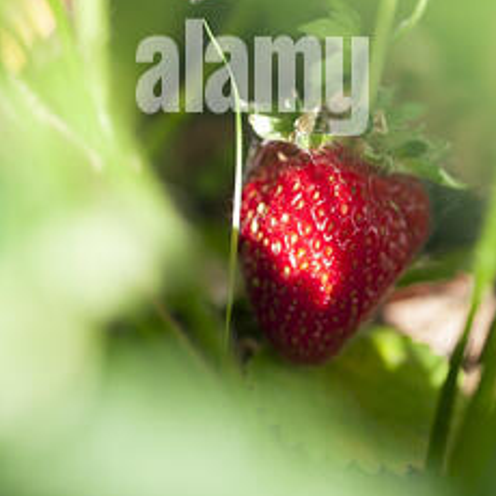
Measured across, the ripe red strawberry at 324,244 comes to 28 millimetres.
